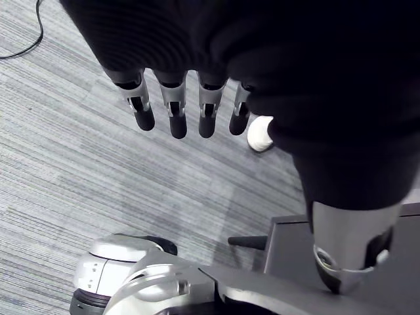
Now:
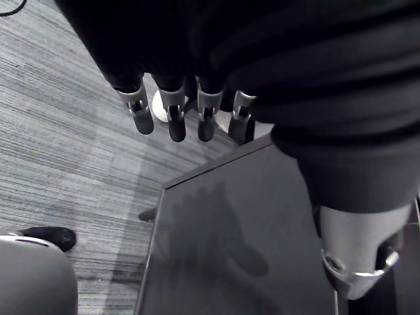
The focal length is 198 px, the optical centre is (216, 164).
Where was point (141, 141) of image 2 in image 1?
[235, 168]
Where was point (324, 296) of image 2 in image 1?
out of view
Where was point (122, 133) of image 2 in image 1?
[219, 160]
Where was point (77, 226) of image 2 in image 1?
[179, 240]
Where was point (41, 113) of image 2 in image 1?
[162, 141]
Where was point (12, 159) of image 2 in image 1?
[139, 177]
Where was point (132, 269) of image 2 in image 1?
hidden
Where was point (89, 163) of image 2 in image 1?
[192, 185]
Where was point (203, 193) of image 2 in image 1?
hidden
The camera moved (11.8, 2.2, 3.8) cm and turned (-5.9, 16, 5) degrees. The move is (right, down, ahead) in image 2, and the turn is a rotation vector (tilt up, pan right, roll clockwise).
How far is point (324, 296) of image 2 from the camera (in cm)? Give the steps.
In image 1: out of view, so can't triangulate
Estimated depth ~ 12.3 cm
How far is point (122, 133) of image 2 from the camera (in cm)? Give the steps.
In image 1: (219, 160)
Lens distortion: small
With the camera's turn undone = (219, 160) rotated by (5.9, -16, -5) degrees = (161, 141)
Shift in x = 161 - 122 = 39 px
Pixels from centre = 161 - 216 = -55 px
Depth = (focal length * move right - pixels from centre * move ahead) / shift = (198 * 11.8 - (-55) * 3.8) / 39 = (2336.4 - (-209)) / 39 = 2545.4 / 39 = 65.3 cm
